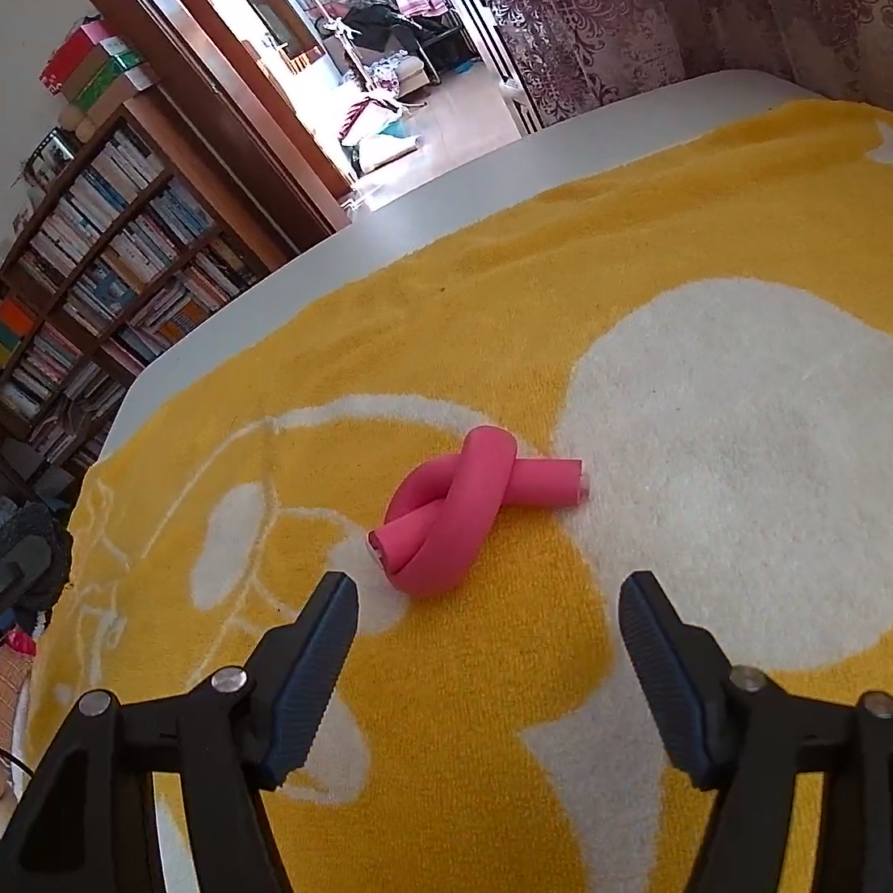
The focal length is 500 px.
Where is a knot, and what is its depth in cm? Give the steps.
Position in the image: (440, 514)
Edge pixels: (380, 564), (536, 458)
Span in pixels = √((536 − 380)² + (564 − 458)²) = 189 px
True span ≈ 5.9 cm
Depth = focal length × true span ÷ span in pixels = 500 × 5.9 ÷ 189 = 15.6 cm
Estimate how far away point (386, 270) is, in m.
0.311
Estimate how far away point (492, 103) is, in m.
2.525
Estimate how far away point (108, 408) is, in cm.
160.1
